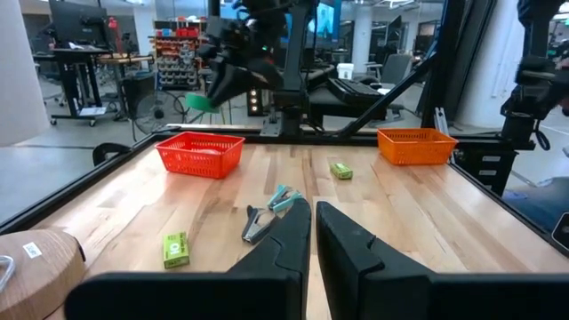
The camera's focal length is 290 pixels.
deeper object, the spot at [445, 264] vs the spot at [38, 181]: The spot at [38, 181]
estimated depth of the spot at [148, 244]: 36.7 centimetres
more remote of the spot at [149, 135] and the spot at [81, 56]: The spot at [81, 56]
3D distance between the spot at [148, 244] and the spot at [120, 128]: 318.1 centimetres
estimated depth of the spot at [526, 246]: 38.2 centimetres
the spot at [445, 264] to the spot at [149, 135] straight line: 67.9 centimetres
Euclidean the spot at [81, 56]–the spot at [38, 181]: 159.7 centimetres
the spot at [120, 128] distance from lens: 306.9 centimetres
